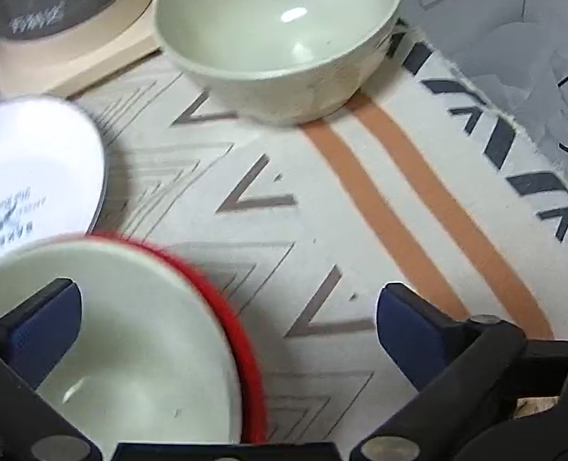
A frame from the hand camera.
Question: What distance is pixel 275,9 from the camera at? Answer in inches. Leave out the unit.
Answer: 14.1

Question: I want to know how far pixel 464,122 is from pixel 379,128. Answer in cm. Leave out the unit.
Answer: 5.1

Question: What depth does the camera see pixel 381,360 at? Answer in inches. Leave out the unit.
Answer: 10.3

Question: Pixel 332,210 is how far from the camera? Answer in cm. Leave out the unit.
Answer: 30.3

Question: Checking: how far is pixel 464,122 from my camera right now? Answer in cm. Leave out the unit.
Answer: 31.1

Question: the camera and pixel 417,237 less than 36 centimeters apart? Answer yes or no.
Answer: yes

